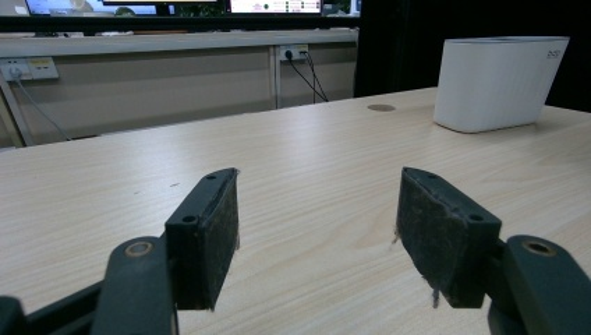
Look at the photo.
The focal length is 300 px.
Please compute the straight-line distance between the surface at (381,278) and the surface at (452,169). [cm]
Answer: 17.9 cm
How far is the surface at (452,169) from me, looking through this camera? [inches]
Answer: 11.9 in
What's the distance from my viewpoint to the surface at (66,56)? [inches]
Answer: 47.6 in
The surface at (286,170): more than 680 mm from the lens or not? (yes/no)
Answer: no
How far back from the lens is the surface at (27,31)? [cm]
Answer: 79.9 cm
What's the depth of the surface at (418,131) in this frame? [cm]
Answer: 40.6 cm
